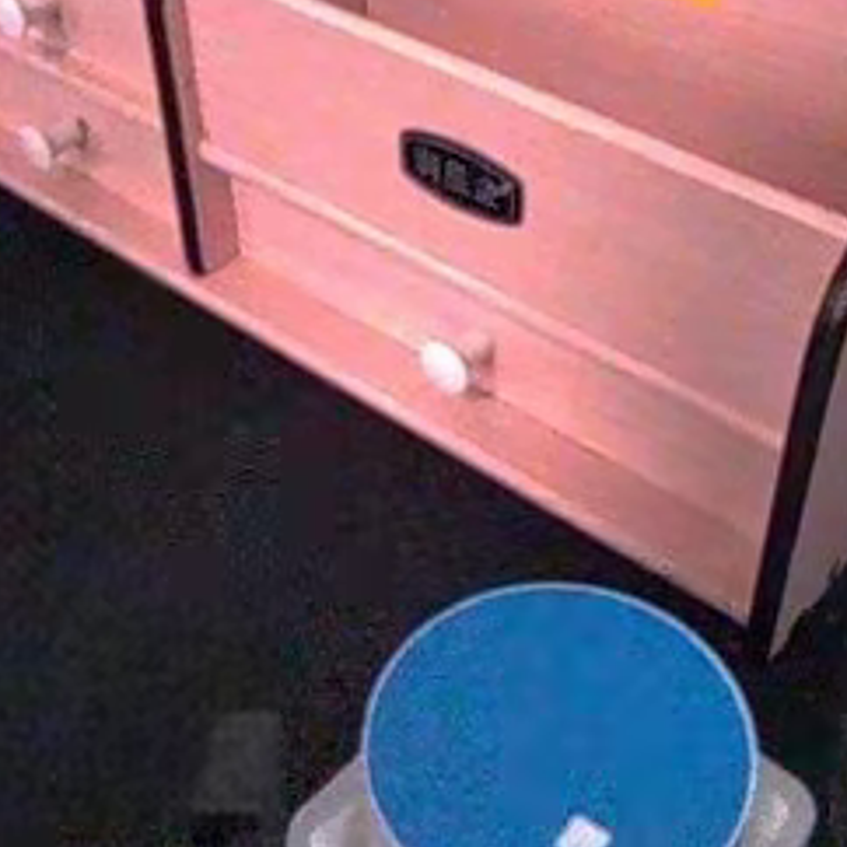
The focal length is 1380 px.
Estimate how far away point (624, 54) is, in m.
0.30
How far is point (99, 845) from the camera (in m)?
0.23
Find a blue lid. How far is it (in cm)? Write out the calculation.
Position in the image: (561, 757)
Opposite edges: (365, 756), (757, 756)
Apparent span = 757 − 365 = 392 px
True span ≈ 5.2 cm
Distance from the camera = focal length × true span / apparent span = 1380 × 5.2 / 392 = 18.3 cm
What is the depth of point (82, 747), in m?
0.25
